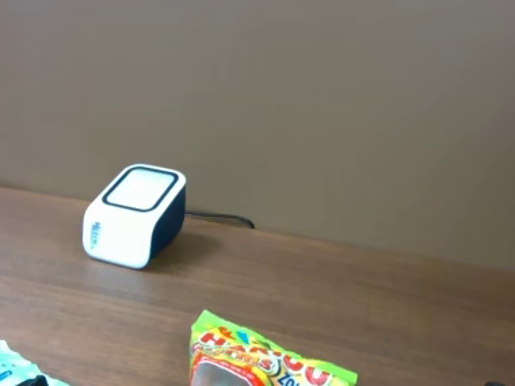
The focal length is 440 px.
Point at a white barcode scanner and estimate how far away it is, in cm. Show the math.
Location: (134, 214)
Endpoints: (91, 203), (181, 226)
Size in the image = √((181 − 91)² + (226 − 203)²) = 93 px
True size ≈ 10.9 cm
Distance from the camera = focal length × true size ÷ size in the image = 440 × 10.9 ÷ 93 = 51.6 cm
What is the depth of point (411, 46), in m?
0.514
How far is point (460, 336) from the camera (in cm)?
45.2
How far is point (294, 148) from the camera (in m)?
0.594
